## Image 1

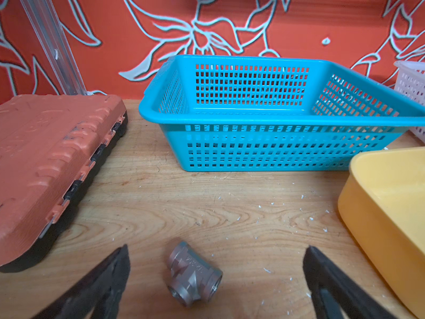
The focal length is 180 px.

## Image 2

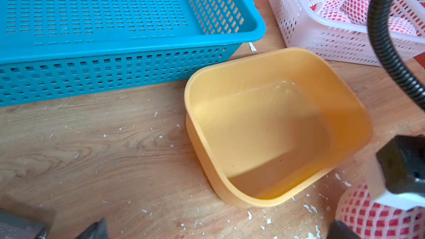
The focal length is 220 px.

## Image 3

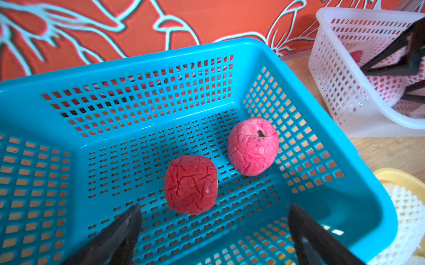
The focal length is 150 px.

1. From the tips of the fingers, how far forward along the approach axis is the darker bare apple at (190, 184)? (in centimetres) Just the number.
5.6
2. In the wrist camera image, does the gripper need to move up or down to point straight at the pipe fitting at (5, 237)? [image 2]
down
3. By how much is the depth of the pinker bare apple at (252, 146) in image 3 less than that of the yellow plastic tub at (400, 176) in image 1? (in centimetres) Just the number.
5.5
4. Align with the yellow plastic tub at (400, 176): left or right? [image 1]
right
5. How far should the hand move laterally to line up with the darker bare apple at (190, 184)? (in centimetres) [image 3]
left by 2.7
